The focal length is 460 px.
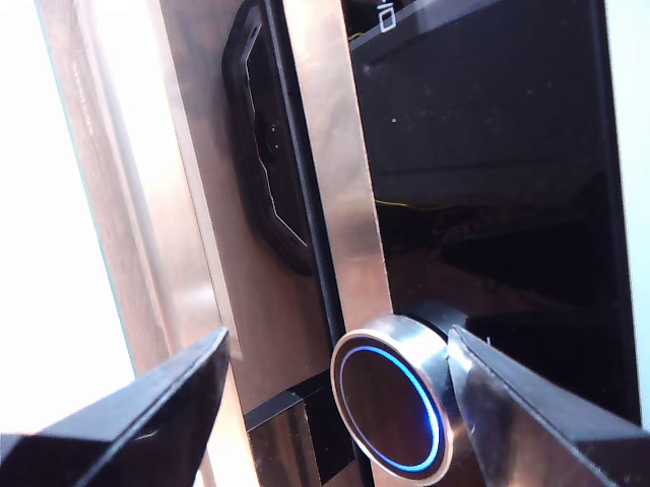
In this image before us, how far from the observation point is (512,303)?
119mm

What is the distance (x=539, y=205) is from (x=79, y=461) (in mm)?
101

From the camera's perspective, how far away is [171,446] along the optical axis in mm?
95

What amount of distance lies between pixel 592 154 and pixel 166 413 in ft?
0.332

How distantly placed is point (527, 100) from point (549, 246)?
0.109 ft

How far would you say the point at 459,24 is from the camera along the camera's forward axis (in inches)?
4.31

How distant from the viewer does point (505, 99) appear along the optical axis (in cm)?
10.5

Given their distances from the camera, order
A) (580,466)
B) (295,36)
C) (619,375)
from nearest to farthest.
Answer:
1. (580,466)
2. (619,375)
3. (295,36)

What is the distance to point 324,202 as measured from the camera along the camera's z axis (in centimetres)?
15.8

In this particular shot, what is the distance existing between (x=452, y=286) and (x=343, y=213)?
0.144ft

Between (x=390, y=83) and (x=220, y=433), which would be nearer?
(x=390, y=83)

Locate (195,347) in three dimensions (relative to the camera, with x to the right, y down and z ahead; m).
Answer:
(-0.034, 0.026, 0.115)

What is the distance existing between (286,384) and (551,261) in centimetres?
13.6

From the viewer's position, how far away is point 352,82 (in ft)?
0.448

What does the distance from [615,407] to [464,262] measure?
48mm

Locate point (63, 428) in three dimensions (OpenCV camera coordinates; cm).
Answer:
(-4.6, 3.2, 8.0)

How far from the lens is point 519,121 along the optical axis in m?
0.104

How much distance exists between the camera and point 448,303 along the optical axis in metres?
0.132

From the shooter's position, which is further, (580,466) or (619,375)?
(619,375)

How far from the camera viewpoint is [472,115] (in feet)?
0.367

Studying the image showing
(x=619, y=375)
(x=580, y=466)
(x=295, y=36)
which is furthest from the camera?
(x=295, y=36)

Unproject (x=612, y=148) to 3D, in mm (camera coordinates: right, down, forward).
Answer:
(56, -19, 93)

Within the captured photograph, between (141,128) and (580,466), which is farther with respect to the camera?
(141,128)
